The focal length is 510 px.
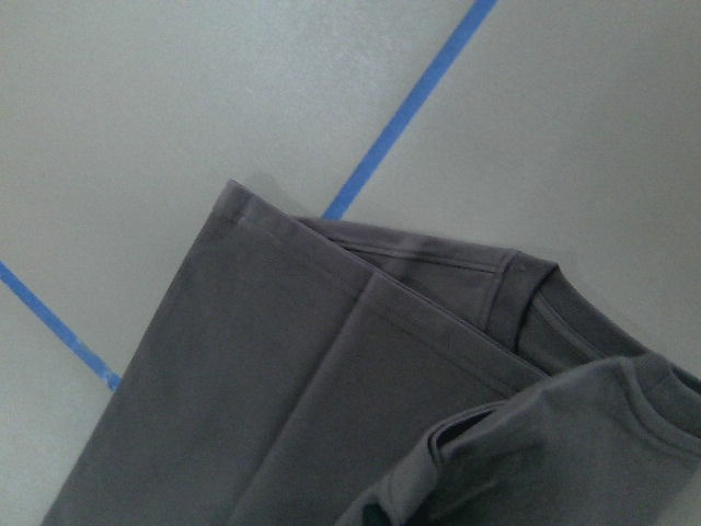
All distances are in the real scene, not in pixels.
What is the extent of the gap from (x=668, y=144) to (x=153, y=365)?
0.319m

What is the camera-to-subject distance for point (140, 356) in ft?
1.067

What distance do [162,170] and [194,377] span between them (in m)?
0.133

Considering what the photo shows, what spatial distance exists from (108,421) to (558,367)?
27.8 centimetres

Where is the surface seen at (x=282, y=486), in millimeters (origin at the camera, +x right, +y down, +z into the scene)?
(-41, 132, 297)

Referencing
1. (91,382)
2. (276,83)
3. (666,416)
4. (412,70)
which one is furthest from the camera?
(91,382)

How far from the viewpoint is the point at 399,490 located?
19.9cm

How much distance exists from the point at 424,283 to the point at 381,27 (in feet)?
0.490

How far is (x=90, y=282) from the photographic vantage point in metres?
0.339

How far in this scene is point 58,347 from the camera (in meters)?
0.345

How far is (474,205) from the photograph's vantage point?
0.277 m

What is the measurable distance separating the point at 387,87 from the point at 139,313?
0.692 ft

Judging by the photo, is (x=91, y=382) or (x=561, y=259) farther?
(x=91, y=382)

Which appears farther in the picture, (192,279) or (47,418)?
(47,418)

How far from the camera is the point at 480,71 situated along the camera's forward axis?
27.8 cm

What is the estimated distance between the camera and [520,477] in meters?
0.239

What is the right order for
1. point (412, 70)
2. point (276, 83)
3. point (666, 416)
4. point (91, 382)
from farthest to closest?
point (91, 382) > point (276, 83) > point (412, 70) > point (666, 416)

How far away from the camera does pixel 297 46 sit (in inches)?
12.04

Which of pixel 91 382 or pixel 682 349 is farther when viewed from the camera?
pixel 91 382

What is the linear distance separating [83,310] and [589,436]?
0.314 meters

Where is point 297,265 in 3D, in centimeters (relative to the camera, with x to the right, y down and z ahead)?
(-3.2, 0.3, 29.7)

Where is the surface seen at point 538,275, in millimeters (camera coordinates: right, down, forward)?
(96, 7, 261)

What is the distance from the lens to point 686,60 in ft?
0.829
